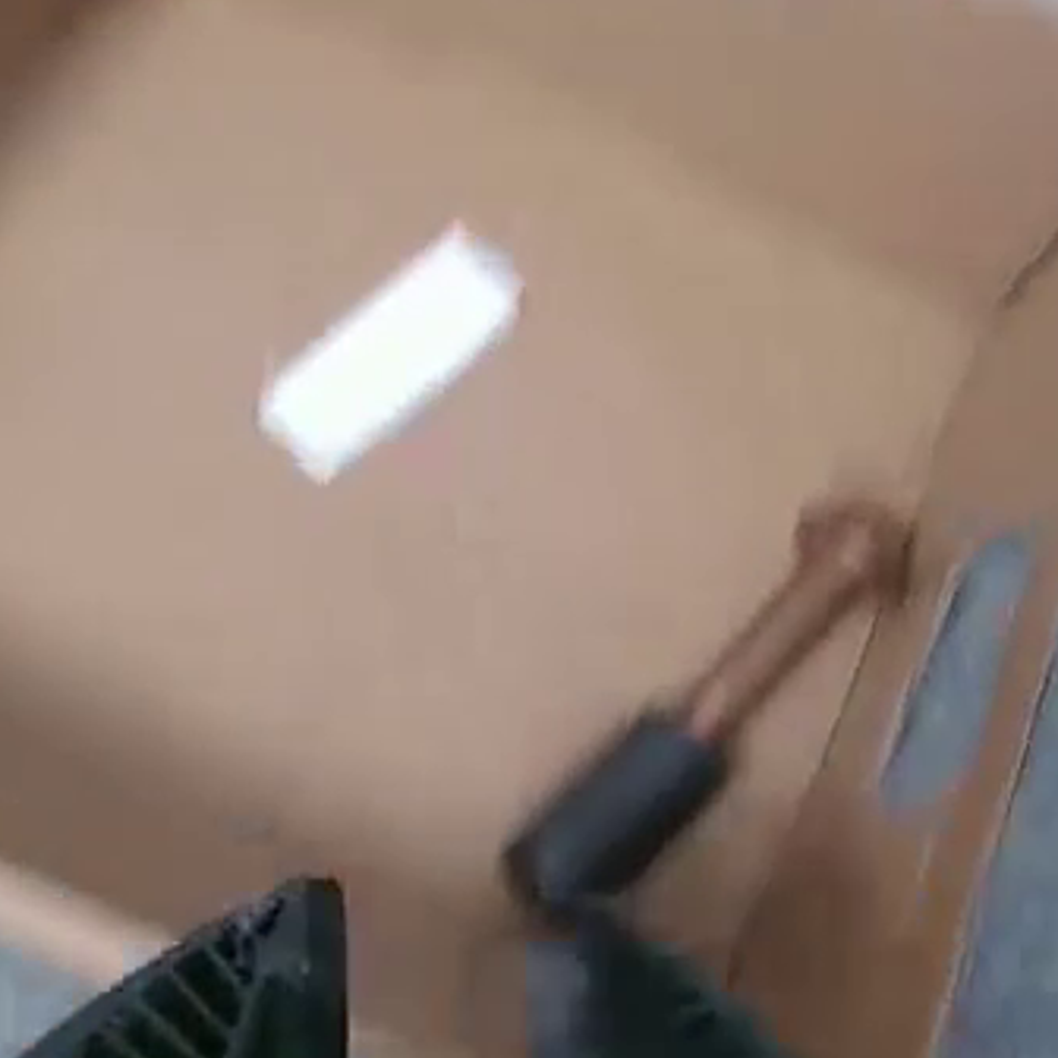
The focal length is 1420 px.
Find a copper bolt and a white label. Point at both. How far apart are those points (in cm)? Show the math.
Copper bolt: pixel (848, 540), depth ≈ 23.2 cm
White label: pixel (357, 382), depth ≈ 24.3 cm
Offset across the image ≈ 8.6 cm
Depth offset = 24.3 - 23.2 = 1.1 cm
Total distance = sqrt(offset across the image^2 + depth offset^2) = sqrt(8.6^2 + 1.1^2) = 8.7 cm
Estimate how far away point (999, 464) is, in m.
0.22
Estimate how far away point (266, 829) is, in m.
0.22
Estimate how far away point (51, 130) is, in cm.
25.0
